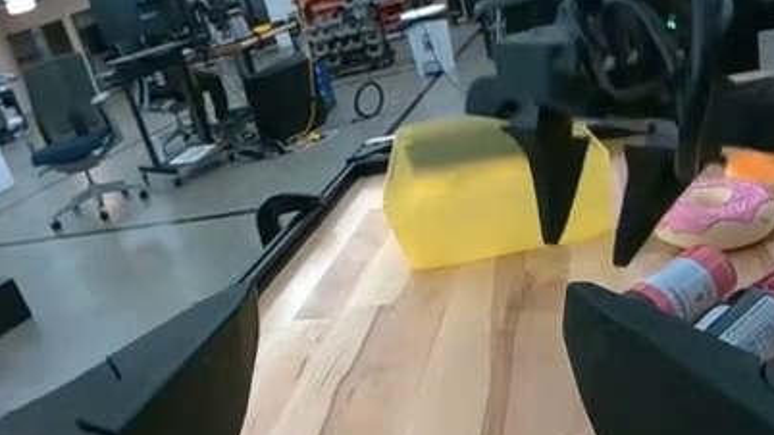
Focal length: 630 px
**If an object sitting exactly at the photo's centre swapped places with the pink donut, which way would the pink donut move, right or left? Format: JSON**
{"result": "left"}

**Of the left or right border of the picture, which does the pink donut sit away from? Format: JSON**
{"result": "left"}

